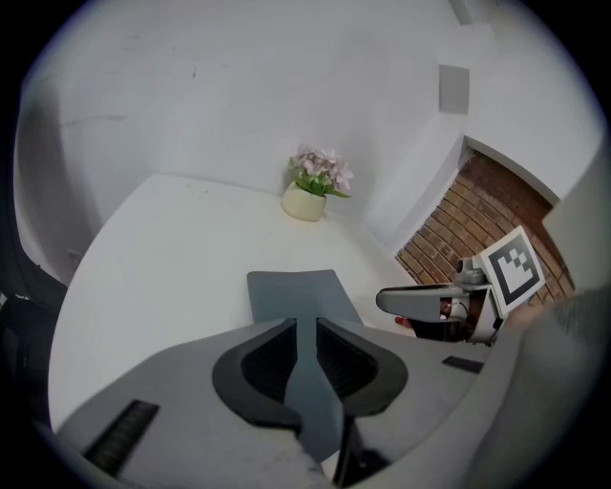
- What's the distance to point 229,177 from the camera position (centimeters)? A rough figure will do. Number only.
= 37
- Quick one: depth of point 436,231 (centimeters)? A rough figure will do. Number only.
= 64
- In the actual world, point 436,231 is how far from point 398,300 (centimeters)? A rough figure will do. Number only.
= 80
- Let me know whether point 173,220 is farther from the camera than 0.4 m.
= no
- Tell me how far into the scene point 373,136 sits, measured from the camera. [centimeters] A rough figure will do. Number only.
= 45
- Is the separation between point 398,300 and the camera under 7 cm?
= no
